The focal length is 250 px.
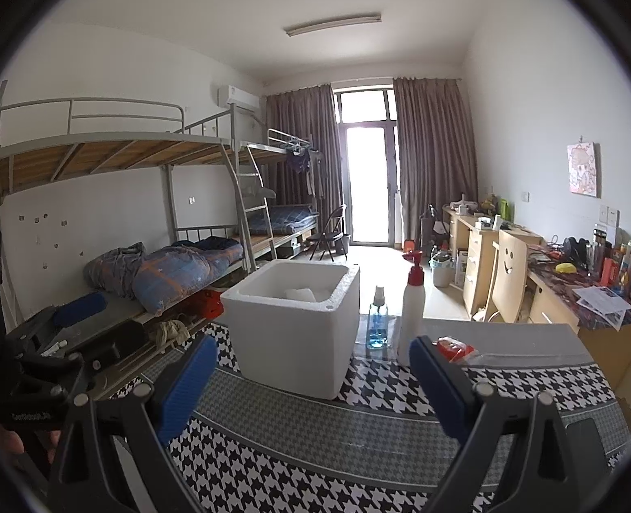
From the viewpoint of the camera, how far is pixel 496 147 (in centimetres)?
199.9

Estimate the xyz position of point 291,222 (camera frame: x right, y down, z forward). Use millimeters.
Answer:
(-305, -432, 3165)

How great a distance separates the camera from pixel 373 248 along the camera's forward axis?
12.188 feet

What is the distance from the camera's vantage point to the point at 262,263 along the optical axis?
8.505 ft

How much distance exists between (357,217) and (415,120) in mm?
1763

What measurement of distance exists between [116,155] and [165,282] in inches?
40.04

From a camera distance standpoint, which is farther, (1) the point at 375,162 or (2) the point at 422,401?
(1) the point at 375,162

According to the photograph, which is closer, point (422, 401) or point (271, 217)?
point (422, 401)

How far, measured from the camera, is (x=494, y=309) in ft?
3.783

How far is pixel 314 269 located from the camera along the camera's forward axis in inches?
16.93

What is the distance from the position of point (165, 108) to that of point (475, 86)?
3.690 m

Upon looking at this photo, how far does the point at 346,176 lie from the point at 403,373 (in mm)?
3599

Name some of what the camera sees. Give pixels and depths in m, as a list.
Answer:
- small blue spray bottle [377,326]: 0.417 m
- white pump bottle [411,312]: 0.347 m

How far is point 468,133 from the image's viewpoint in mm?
2727

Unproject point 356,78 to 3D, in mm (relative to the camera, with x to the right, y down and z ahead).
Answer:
(620, -2701, 3033)

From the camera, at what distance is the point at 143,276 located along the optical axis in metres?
1.132

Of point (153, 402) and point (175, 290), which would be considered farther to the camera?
point (175, 290)

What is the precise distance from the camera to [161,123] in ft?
6.569
